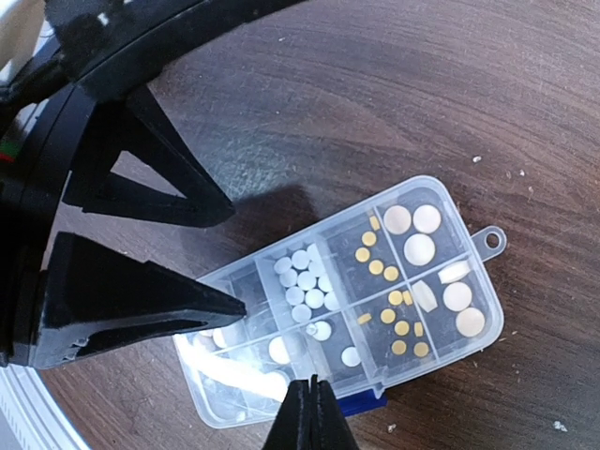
Question: Is it more than 0.06 m from the camera to point (470, 386)?
Answer: yes

Question: What's the distance to point (313, 112) from the camera position in m? Answer in a sentence.
Answer: The scene depth at point (313, 112) is 0.15 m.

Question: Farther one, point (234, 173) or point (343, 342)? Answer in a sentence.
Answer: Measured from the camera, the farther of point (234, 173) and point (343, 342) is point (234, 173).

Question: Length of the straight line joining point (234, 173) and point (470, 386) in m? Answer in a sentence.
Answer: Going straight from point (234, 173) to point (470, 386) covers 0.15 m.

Question: If I'm looking through this camera, how far away is point (449, 330) in m? Answer in a sentence.
Answer: The distance from the camera to point (449, 330) is 0.11 m.

